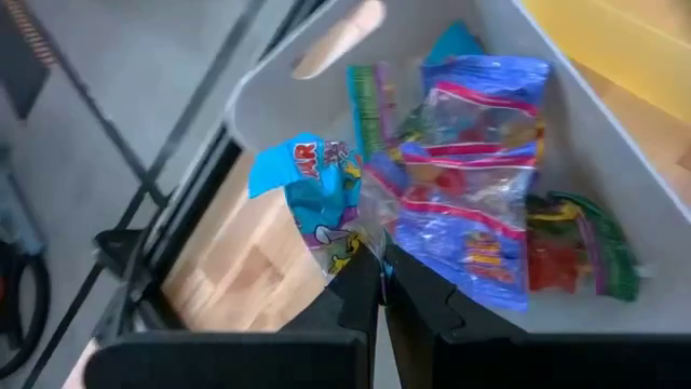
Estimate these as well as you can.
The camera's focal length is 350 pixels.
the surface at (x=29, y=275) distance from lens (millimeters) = 2009
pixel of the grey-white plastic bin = (x=270, y=81)
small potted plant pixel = Not in view
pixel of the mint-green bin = Can't see any mint-green bin
